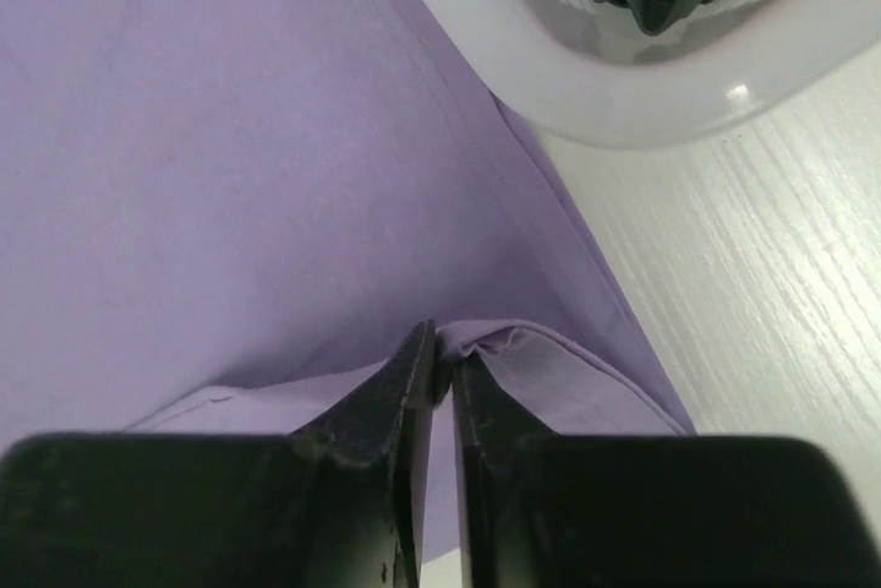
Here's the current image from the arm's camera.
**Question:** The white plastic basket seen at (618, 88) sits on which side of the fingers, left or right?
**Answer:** Confirmed: right.

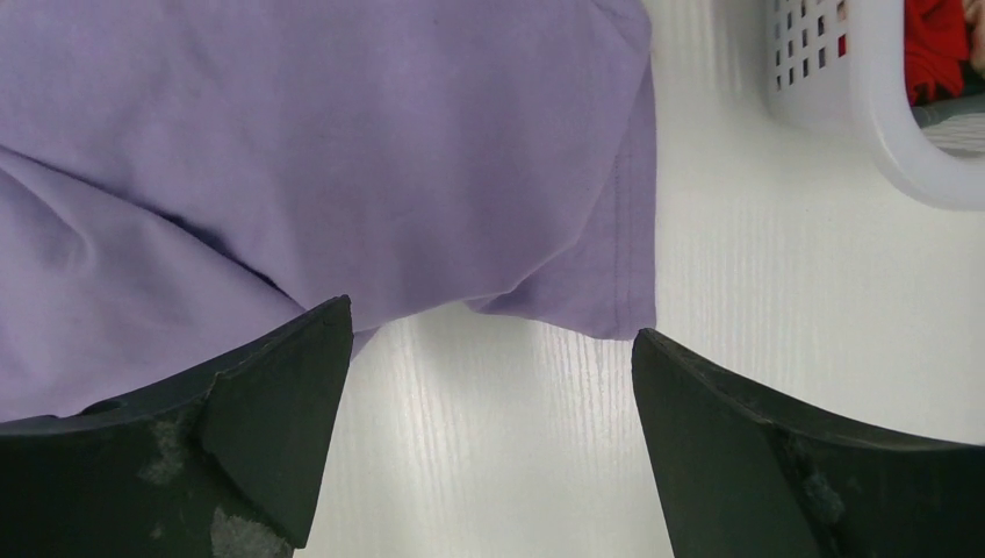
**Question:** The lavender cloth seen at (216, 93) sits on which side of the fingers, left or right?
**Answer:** Confirmed: left.

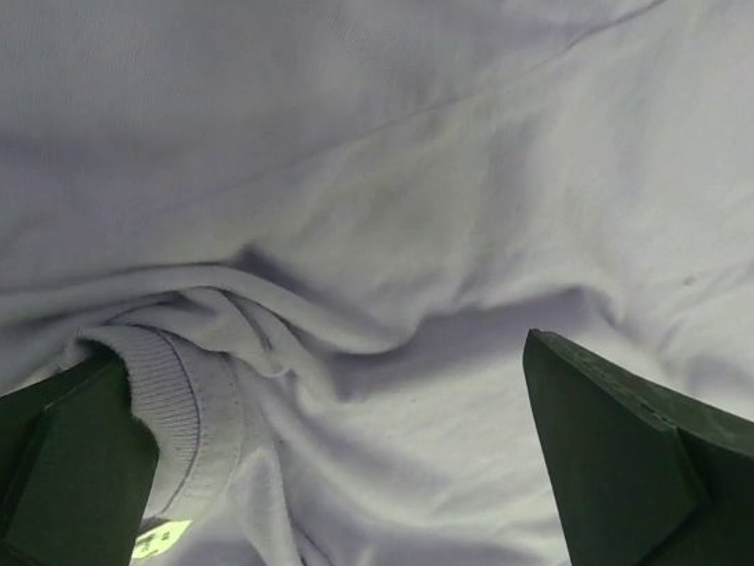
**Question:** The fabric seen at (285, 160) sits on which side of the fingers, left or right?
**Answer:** Confirmed: left.

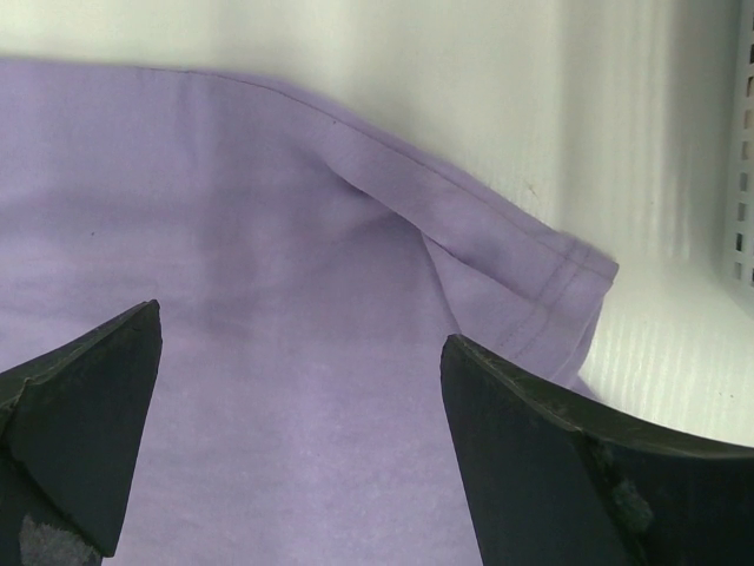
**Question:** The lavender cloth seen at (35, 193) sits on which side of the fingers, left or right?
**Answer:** Confirmed: left.

